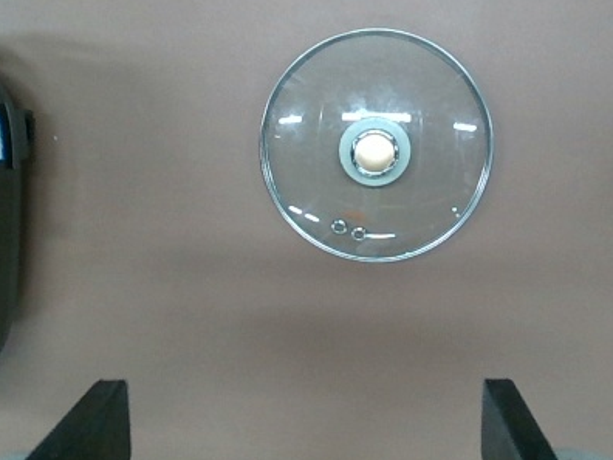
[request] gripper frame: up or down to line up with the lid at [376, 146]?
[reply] up
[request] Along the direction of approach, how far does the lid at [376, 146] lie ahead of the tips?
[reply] approx. 42.2 cm
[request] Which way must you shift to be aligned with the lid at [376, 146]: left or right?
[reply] right
